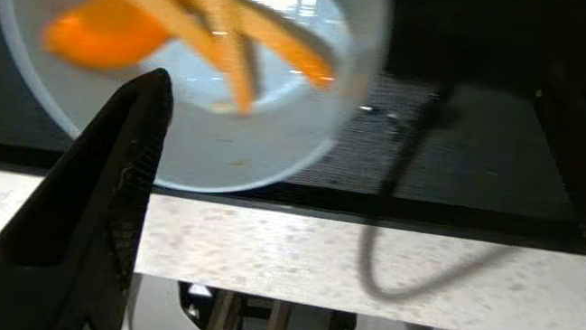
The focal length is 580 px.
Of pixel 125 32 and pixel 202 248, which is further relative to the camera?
pixel 202 248

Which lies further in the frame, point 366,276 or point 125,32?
point 366,276

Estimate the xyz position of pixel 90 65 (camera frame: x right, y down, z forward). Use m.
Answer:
(-0.070, -0.035, 0.203)

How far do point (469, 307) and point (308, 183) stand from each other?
8.9cm

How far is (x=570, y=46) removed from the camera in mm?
194

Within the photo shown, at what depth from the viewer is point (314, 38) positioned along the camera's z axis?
207mm

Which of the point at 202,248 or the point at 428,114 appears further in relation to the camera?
the point at 202,248

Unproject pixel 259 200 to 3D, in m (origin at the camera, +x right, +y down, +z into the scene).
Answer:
(-0.013, 0.014, 0.236)

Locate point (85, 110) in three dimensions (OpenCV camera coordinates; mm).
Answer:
(-71, -19, 201)

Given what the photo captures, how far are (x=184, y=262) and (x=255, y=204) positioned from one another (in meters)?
0.06

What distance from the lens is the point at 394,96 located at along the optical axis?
0.704ft

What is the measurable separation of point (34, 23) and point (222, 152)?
2.96 inches

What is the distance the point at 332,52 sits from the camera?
0.676 ft

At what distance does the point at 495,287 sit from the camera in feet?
0.81

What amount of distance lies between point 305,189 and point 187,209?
0.184ft

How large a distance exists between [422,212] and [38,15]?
153mm

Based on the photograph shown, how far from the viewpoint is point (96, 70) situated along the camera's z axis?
20.5cm

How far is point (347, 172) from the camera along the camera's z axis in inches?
9.16

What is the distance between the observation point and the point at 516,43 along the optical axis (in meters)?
0.20

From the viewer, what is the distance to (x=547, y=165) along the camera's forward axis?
213 mm

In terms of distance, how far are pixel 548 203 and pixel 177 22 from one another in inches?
5.99
